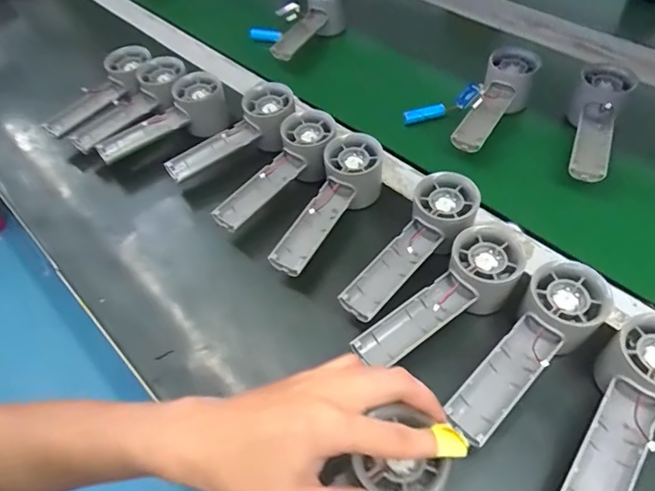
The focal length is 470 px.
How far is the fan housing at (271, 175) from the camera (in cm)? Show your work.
Opposite edges: (326, 112), (231, 231)
Actual size ≈ 15.9 cm
Size in pixels = √((326 - 231)² + (231 - 112)²) = 152 px
Depth = focal length × actual size / size in pixels = 470 × 15.9 / 152 = 49.2 cm
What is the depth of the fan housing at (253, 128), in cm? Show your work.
Opposite edges: (177, 182), (287, 86)
Actual size ≈ 16.5 cm
Size in pixels = √((287 - 177)² + (182 - 86)²) = 146 px
Depth = focal length × actual size / size in pixels = 470 × 16.5 / 146 = 53.1 cm
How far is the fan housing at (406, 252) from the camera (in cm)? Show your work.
Opposite edges: (341, 304), (472, 181)
Actual size ≈ 15.8 cm
Size in pixels = √((472 - 341)² + (304 - 181)²) = 180 px
Depth = focal length × actual size / size in pixels = 470 × 15.8 / 180 = 41.3 cm
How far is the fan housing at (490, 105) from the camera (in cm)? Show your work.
Opposite edges: (523, 48), (471, 153)
Actual size ≈ 13.5 cm
Size in pixels = √((523 - 471)² + (153 - 48)²) = 117 px
Depth = focal length × actual size / size in pixels = 470 × 13.5 / 117 = 54.2 cm
